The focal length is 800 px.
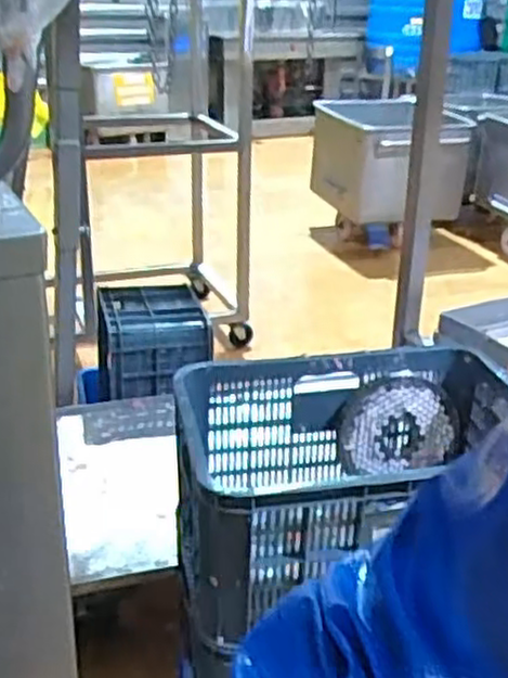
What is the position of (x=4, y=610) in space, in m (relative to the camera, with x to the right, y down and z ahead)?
(-0.315, 0.342, 1.020)

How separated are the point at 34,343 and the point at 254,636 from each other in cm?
63.6

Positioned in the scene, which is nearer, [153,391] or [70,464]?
[70,464]

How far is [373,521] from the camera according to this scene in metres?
1.03

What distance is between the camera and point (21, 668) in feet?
3.39

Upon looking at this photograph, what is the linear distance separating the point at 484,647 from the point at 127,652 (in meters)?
1.46

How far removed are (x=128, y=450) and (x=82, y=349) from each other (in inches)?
42.21

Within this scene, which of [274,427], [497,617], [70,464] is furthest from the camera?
[70,464]

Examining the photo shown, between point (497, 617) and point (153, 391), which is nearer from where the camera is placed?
point (497, 617)

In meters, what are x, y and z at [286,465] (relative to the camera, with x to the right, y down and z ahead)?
(0.055, 0.211, 1.335)

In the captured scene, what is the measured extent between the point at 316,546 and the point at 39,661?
0.39 metres

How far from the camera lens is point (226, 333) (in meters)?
2.97

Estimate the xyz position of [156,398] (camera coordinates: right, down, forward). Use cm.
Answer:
(-23.7, 14.5, 194.9)

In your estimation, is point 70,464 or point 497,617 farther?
point 70,464

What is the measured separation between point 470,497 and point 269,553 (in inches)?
28.32

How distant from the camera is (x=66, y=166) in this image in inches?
71.92

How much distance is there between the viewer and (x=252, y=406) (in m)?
1.30

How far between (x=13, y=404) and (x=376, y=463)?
2.091ft

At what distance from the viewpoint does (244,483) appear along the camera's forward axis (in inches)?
52.12

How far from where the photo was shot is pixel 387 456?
1.34 metres

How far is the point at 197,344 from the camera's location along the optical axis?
1957 millimetres

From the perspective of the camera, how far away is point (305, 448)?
1.34 m

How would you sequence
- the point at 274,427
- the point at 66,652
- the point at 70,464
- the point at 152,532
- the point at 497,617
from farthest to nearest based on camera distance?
the point at 70,464, the point at 152,532, the point at 274,427, the point at 66,652, the point at 497,617
